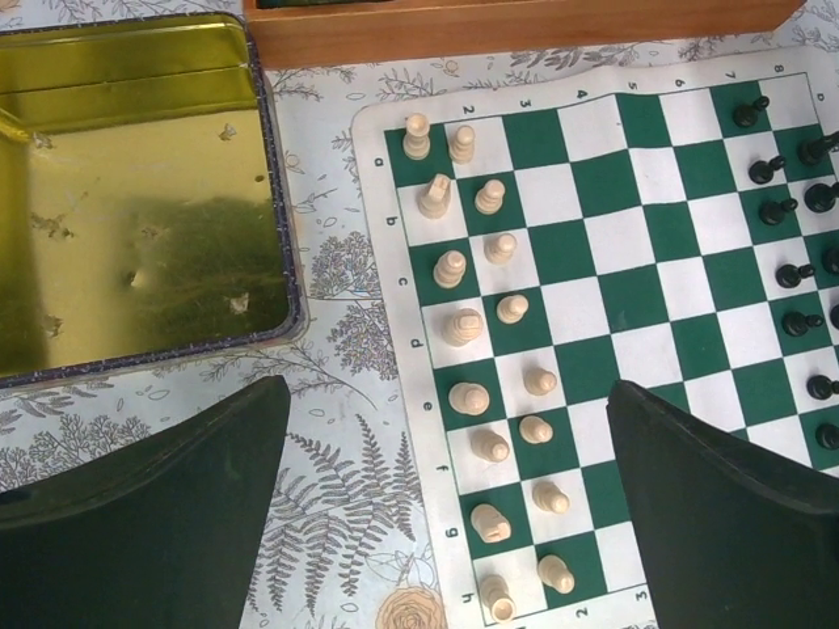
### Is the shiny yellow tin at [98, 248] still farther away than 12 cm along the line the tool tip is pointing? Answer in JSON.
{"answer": true}

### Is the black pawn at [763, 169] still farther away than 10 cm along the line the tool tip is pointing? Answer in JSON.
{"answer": true}

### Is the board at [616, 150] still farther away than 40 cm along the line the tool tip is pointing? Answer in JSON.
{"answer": false}

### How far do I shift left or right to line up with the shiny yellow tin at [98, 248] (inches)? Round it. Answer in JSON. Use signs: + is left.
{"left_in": 8}

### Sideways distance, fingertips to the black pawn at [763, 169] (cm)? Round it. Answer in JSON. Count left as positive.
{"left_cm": -20}

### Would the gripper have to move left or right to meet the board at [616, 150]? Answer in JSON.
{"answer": "right"}

